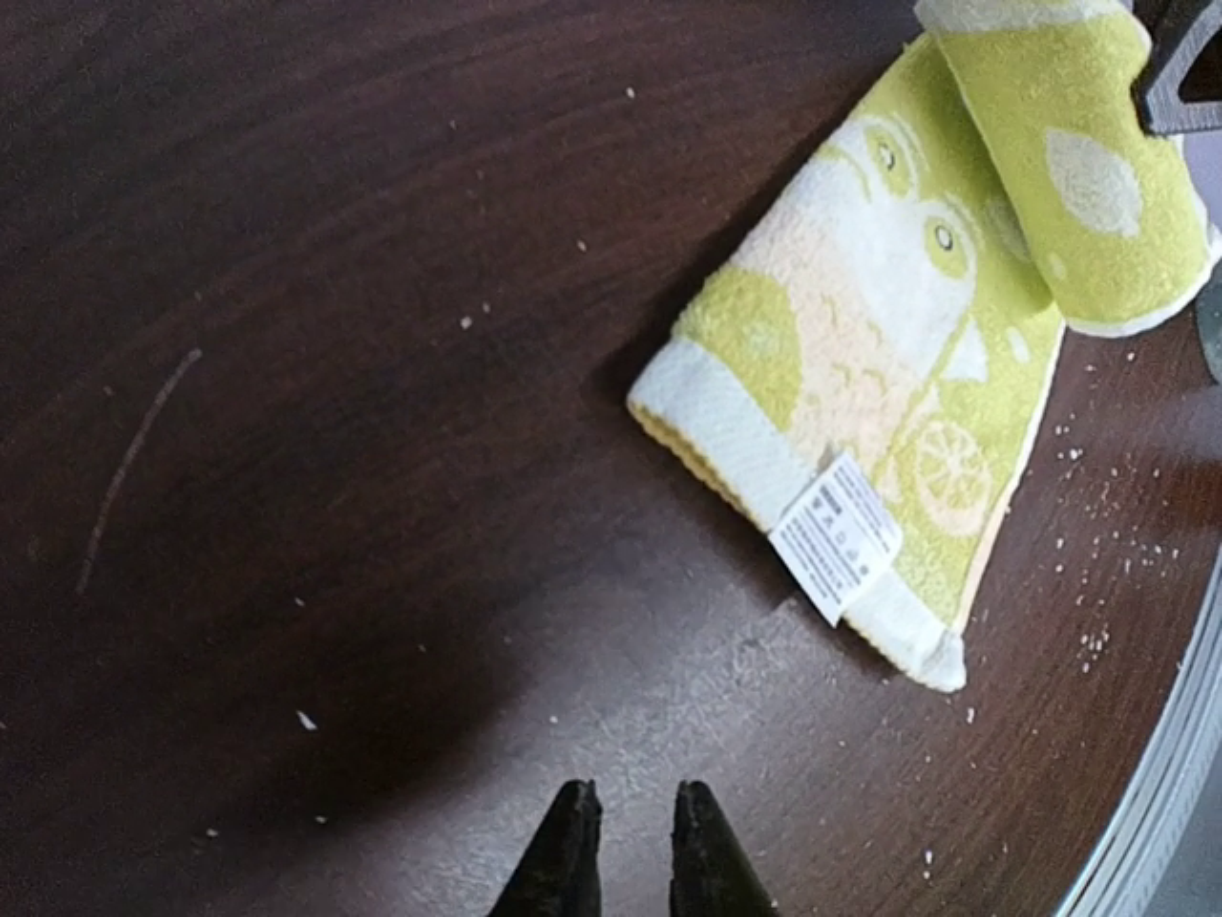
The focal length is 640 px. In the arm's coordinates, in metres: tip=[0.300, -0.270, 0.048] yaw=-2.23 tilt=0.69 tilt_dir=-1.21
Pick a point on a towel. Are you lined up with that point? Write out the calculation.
Towel: pixel (881, 325)
Going straight down, the gripper lands at: (559, 747)
Gap right in the picture ≈ 0.092 m
Gap up in the picture ≈ 0.108 m
Picture right, in the arm's axes = (cos(yaw), sin(yaw)) = (cos(-2.23), sin(-2.23)) = (-0.612, -0.790)
Picture up, in the arm's axes = (-sin(yaw), cos(yaw)) = (0.790, -0.612)
Move = gap right × picture right + gap up × picture up = 0.092 × (-0.612, -0.790) + 0.108 × (0.790, -0.612) = (0.029, -0.139) m
Goal = tip + move = (0.300, -0.270) + (0.029, -0.139) = (0.329, -0.409) m
Length of the move = √(0.029² + (-0.139)²) = 0.142 m
Lined up (within 0.02 m)? 0.142 ≥ 0.02, so no
